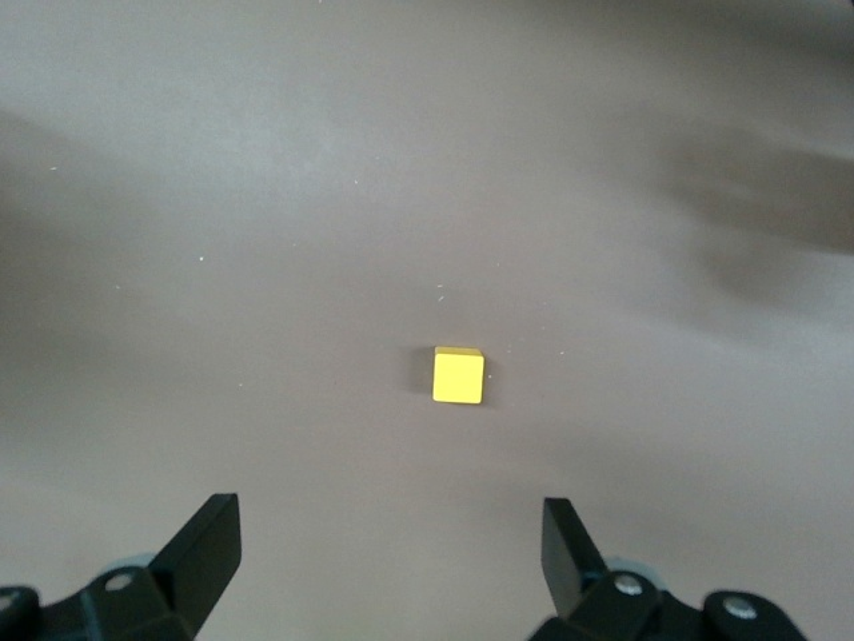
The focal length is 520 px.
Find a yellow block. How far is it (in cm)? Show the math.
Location: (458, 373)
Edge pixels: (457, 403), (460, 348)
Apparent size = √((460 - 457)² + (403 - 348)²) = 55 px
Actual size ≈ 5.7 cm
Depth = focal length × actual size / apparent size = 520 × 5.7 / 55 = 53.9 cm
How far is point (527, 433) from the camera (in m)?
0.583
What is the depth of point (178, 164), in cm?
55.8
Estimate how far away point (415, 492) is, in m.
0.595
